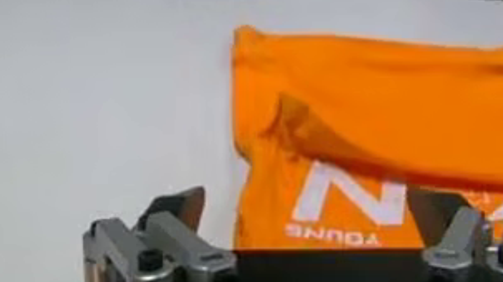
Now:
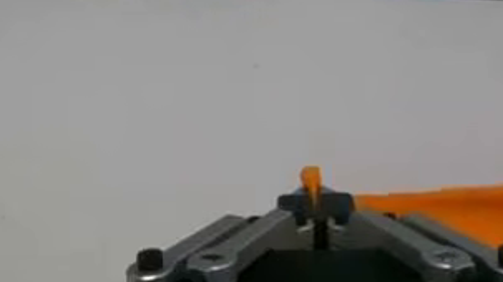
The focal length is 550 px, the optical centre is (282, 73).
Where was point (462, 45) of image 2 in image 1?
[403, 16]
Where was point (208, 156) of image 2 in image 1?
[210, 54]
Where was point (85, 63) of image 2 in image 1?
[134, 13]
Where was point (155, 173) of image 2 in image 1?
[176, 58]
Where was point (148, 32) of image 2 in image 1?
[177, 0]
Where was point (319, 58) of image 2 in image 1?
[295, 17]
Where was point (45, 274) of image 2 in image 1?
[108, 90]
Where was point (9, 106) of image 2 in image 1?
[86, 28]
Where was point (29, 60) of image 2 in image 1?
[98, 9]
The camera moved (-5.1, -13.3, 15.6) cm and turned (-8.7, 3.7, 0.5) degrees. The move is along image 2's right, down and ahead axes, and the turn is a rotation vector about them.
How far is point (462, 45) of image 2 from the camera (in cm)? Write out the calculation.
Match in image 1: (403, 16)
Lens distortion: small
Corrected for the turn = (403, 16) rotated by (8.7, -3.7, -0.5) degrees = (368, -70)
Parallax in y = -70 - 45 = -115 px
Pixels from centre = -70 - 73 = -143 px
Depth = (focal length * move down - pixels from centre * move ahead) / parallax = (550 * (-13.3) - (-143) * 15.6) / (-115) = (-7315 - (-2230.8)) / (-115) = -5084.2 / (-115) = 44.2 cm
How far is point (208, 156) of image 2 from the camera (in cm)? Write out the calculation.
Match in image 1: (210, 54)
Lens distortion: small
Corrected for the turn = (210, 54) rotated by (8.7, -3.7, -0.5) degrees = (171, -31)
Parallax in y = -31 - 156 = -187 px
Pixels from centre = -31 - 73 = -104 px
Depth = (focal length * move down - pixels from centre * move ahead) / parallax = (550 * (-13.3) - (-104) * 15.6) / (-187) = (-7315 - (-1622.4)) / (-187) = -5692.6 / (-187) = 30.4 cm
